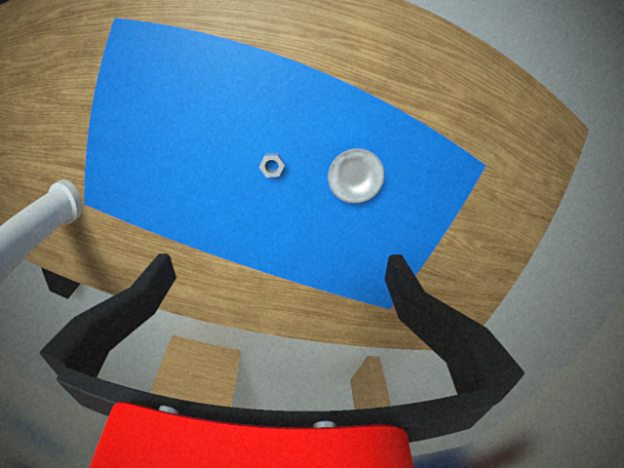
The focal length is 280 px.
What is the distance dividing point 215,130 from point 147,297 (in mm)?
340

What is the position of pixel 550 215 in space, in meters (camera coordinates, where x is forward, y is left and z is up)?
(0.461, -0.543, 0.041)

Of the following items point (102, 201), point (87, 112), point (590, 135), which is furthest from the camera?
point (590, 135)

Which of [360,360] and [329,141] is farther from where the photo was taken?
[360,360]

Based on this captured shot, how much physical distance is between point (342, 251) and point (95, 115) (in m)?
0.501

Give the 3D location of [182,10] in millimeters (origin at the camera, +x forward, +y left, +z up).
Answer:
(273, 186, 323)

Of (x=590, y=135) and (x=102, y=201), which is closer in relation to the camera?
(x=102, y=201)

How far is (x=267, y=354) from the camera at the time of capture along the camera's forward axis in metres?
1.700

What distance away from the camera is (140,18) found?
26.7cm

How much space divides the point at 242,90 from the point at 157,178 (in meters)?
0.200

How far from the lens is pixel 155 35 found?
0.935ft

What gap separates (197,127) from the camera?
1.193ft

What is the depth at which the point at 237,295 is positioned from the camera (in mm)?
527

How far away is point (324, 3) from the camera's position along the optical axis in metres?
0.284

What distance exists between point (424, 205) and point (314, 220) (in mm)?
190

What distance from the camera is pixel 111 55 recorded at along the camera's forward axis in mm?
287

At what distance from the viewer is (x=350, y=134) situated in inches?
14.95
